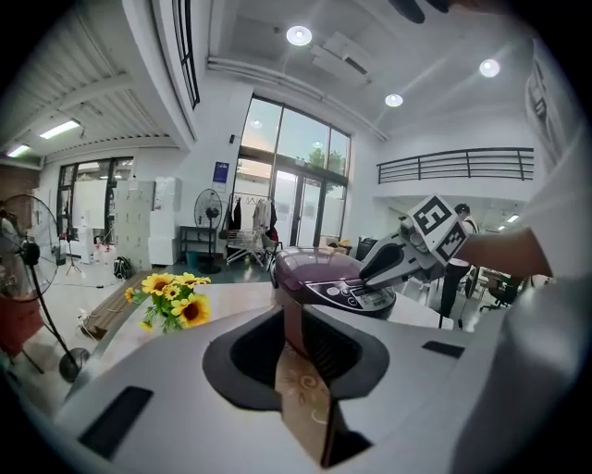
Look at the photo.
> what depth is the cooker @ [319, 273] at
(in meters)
~0.28 metres
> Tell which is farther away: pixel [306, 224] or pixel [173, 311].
pixel [306, 224]
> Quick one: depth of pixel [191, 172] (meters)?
~2.44 metres
